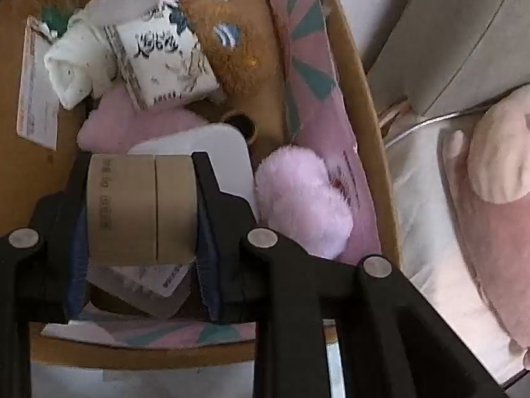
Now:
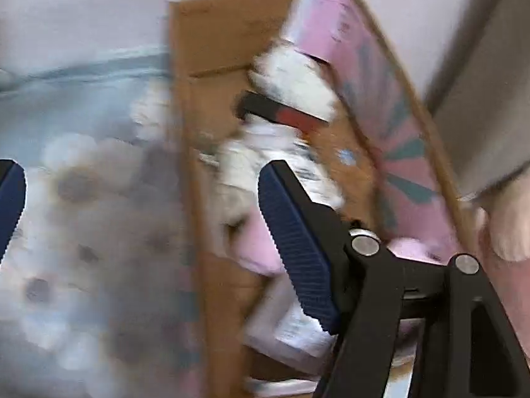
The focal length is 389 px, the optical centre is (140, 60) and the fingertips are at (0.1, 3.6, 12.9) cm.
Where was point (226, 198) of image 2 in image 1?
[61, 76]
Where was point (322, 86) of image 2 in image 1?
out of view
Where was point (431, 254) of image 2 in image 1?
[334, 179]
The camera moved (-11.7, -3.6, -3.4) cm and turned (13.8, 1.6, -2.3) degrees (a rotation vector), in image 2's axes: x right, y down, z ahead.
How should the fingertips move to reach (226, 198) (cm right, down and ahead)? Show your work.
In image 1: (61, 76)
Lens distortion: small
Without the rotation = (61, 76) rotated by (-13.8, -1.6, 2.3) degrees = (44, 169)
Parallax in x = 44 - 226 = -182 px
Pixels from centre = 44 - 140 = -96 px
Depth = (focal length * move right - pixels from centre * move ahead) / parallax = (389 * (-11.7) - (-96) * (-3.4)) / (-182) = (-4551.3 - 326.4) / (-182) = -4877.7 / (-182) = 26.8 cm
Right of the camera ~ 6.3 cm
Down from the camera ~ 10.2 cm
From the fingertips = (right, down, depth) - fingertips = (6.3, 10.2, 26.8) - (0.1, 3.6, 12.9) = (6.2, 6.6, 13.9) cm
Is that point where the fingertips would close? no
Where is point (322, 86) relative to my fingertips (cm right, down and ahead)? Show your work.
In image 1: out of view, so can't triangulate
Depth ~ 33.2 cm
Right of the camera ~ 16.9 cm
Down from the camera ~ 2.5 cm
From the fingertips = (right, down, depth) - fingertips = (16.9, 2.5, 33.2) - (0.1, 3.6, 12.9) = (16.8, -1.1, 20.3) cm
Is that point where the fingertips would close? no
